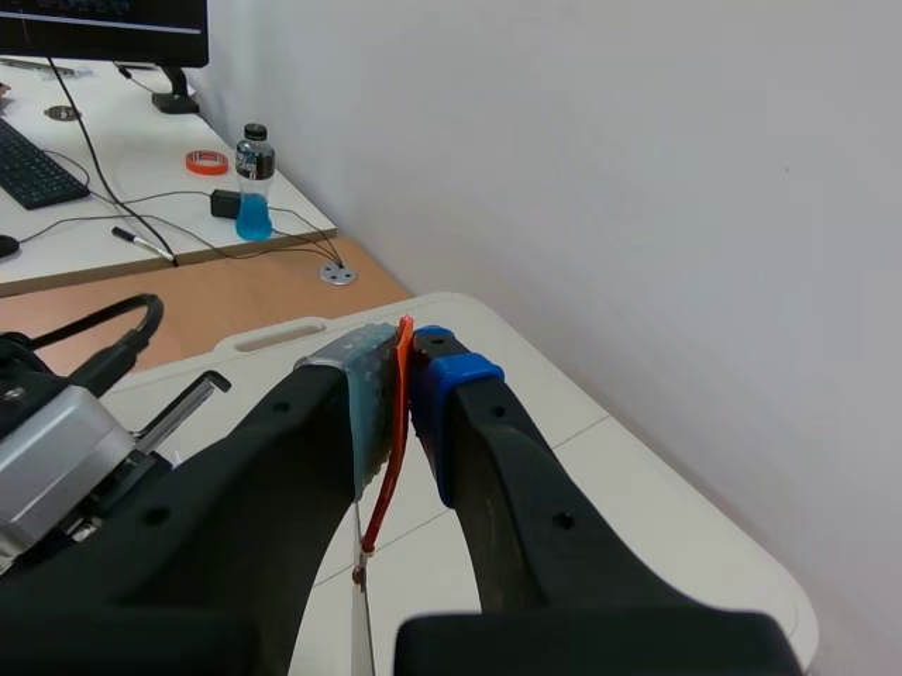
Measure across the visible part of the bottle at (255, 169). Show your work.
Real span ≈ 22.2 cm
Opposite edges: (255, 124), (255, 240)
Apparent span = 240 - 124 = 116 px
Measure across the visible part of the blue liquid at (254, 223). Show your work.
Real span ≈ 8.8 cm
Opposite edges: (254, 195), (254, 240)
Apparent span = 240 - 195 = 45 px
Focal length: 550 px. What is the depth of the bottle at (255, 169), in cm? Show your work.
Distance = focal length * real span / apparent span = 550 * 22.2 / 116 = 105.3 cm
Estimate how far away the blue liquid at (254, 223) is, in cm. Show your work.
Distance = focal length * real span / apparent span = 550 * 8.8 / 45 = 107.6 cm
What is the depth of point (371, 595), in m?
0.427
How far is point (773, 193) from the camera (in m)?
0.561
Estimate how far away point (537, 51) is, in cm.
72.1
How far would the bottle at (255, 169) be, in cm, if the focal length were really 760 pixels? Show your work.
Distance = focal length * real span / apparent span = 760 * 22.2 / 116 = 145.4 cm
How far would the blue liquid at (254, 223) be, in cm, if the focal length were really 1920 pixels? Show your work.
Distance = focal length * real span / apparent span = 1920 * 8.8 / 45 = 375.5 cm
